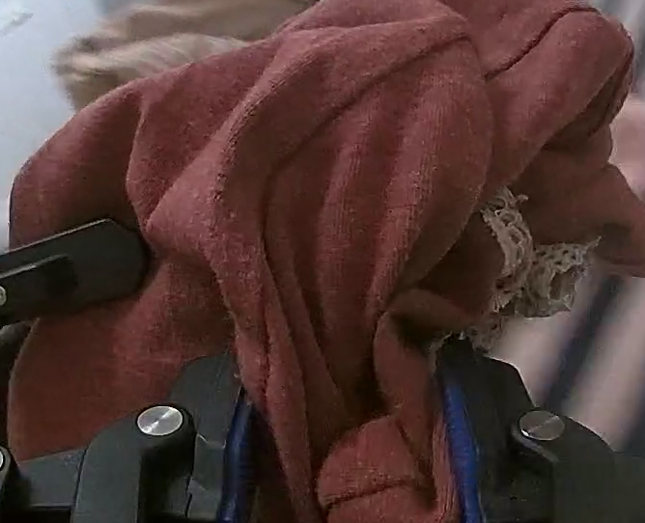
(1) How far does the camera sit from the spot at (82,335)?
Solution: 0.136 metres
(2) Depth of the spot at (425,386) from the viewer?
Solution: 0.097 metres
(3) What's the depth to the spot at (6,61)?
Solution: 2.112 metres
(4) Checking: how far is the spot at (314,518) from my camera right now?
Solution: 0.091 metres
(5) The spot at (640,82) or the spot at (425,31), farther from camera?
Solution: the spot at (640,82)
